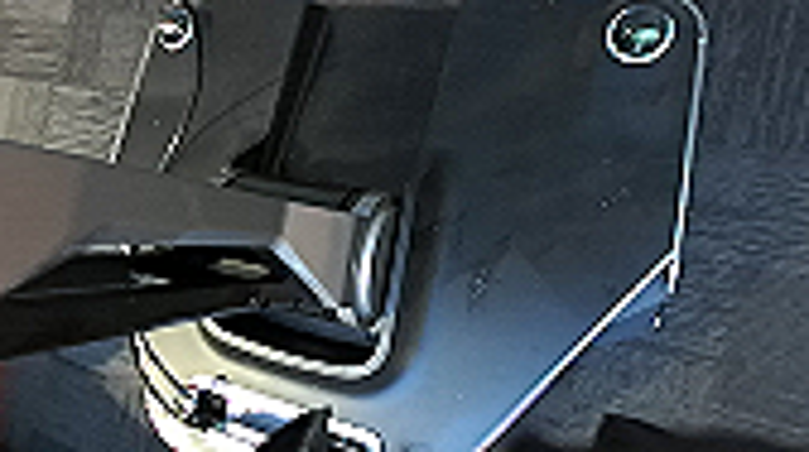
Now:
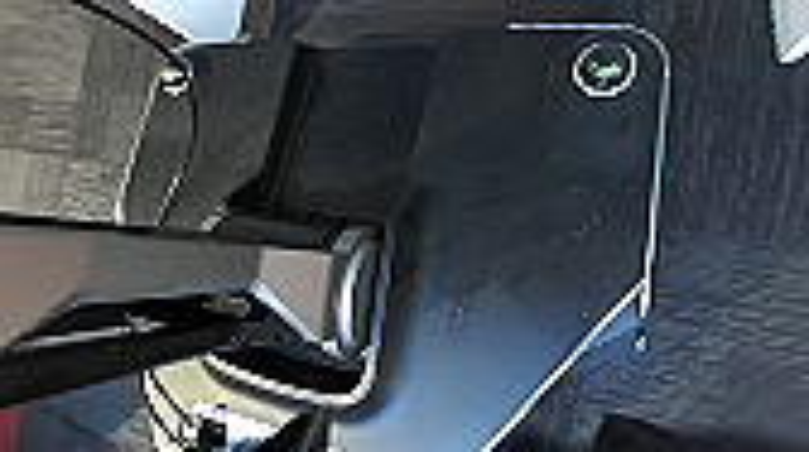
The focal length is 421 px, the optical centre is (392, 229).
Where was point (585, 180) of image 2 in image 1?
[614, 149]
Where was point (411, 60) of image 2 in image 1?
[429, 22]
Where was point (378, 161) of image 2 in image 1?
[392, 126]
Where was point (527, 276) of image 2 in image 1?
[551, 247]
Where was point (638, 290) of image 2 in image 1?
[667, 262]
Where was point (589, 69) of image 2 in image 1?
[623, 35]
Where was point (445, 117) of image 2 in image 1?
[467, 81]
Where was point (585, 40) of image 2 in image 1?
[622, 1]
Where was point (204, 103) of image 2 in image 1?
[205, 60]
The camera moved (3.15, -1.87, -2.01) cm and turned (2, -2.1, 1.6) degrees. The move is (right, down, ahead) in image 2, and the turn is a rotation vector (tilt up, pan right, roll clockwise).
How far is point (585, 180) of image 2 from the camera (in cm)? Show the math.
In image 1: (614, 149)
Lens distortion: small
With the camera's turn undone = (614, 149) rotated by (-2, 2.1, -1.6) degrees = (630, 156)
Shift in x = 630 - 585 = 45 px
Pixels from centre = 630 - 392 = 238 px
Depth = (focal length · move right - pixels from centre · move ahead) / shift = (421 · 3.15 - 238 · (-2.01)) / 45 = (1326.15 - (-478.38)) / 45 = 1804.53 / 45 = 40.1 cm
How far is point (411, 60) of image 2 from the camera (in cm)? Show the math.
In image 1: (429, 22)
Lens distortion: small
With the camera's turn undone = (429, 22) rotated by (-2, 2.1, -1.6) degrees = (438, 38)
Shift in x = 438 - 411 = 27 px
Pixels from centre = 438 - 392 = 46 px
Depth = (focal length · move right - pixels from centre · move ahead) / shift = (421 · 3.15 - 46 · (-2.01)) / 27 = (1326.15 - (-92.46)) / 27 = 1418.61 / 27 = 52.5 cm
